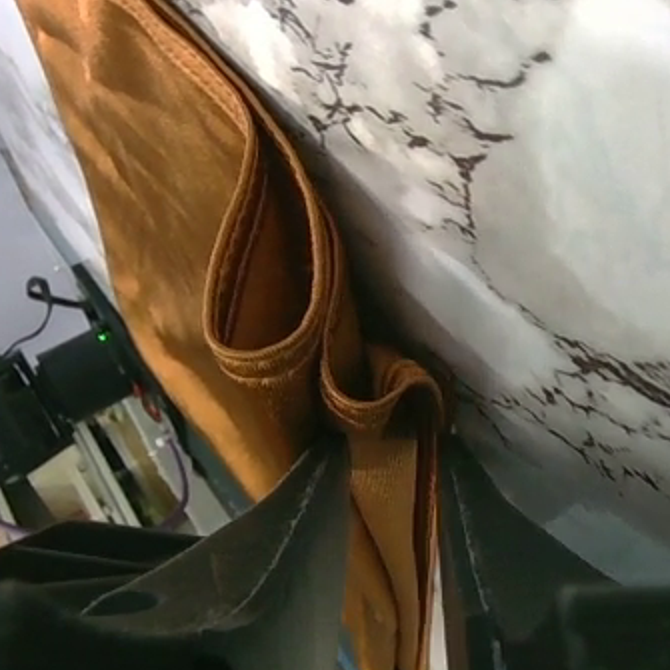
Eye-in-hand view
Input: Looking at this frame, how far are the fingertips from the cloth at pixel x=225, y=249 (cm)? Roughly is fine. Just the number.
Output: 5
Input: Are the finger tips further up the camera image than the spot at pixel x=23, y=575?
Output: yes
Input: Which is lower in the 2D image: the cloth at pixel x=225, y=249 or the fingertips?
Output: the fingertips
